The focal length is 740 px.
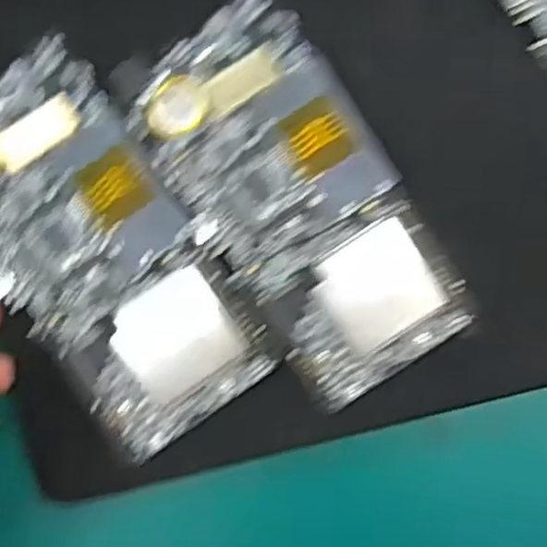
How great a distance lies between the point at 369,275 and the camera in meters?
0.284

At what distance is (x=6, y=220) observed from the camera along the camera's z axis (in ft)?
0.941

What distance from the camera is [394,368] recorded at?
28.9 cm

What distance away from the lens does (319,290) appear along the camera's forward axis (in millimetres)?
284

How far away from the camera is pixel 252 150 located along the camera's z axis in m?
0.288

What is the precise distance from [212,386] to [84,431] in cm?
5.2

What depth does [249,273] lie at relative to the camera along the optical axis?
0.945 feet

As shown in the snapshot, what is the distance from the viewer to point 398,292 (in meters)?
0.285

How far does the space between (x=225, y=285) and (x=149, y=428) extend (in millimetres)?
62

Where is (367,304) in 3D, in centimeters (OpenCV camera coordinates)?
(3.6, 1.2, 28.5)

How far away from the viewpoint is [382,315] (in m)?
0.285

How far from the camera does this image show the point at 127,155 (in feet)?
0.943

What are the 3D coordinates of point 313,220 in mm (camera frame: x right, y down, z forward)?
(16, -21, 287)

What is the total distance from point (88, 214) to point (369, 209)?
10.8 cm

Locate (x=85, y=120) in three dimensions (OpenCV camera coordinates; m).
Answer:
(-0.073, -0.059, 0.288)

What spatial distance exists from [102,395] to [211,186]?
0.299 feet

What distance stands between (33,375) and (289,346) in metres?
0.100
